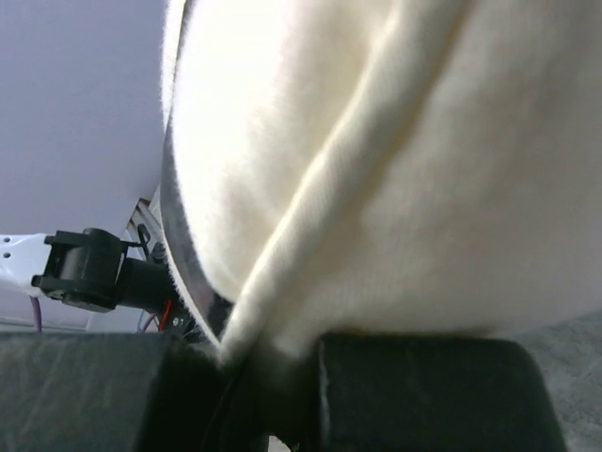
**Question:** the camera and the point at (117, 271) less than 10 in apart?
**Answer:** no

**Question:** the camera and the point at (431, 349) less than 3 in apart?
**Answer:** yes

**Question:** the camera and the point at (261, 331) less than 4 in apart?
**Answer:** yes

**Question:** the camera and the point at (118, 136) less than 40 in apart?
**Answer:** yes

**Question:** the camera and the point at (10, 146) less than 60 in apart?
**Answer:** yes

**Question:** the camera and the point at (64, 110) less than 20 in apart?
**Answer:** no

